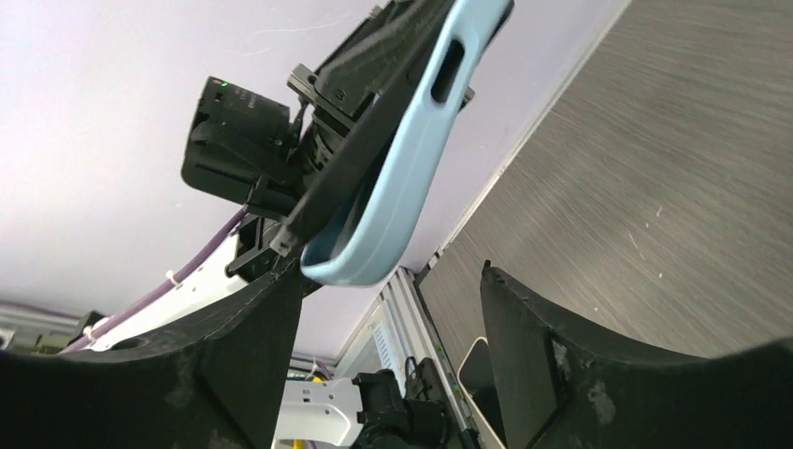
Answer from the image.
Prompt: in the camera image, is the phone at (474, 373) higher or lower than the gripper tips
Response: Lower

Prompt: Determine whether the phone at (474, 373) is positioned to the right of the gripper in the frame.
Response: Yes

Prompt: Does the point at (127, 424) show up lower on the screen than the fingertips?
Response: Yes

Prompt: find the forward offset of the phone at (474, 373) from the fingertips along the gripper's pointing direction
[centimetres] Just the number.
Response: 11

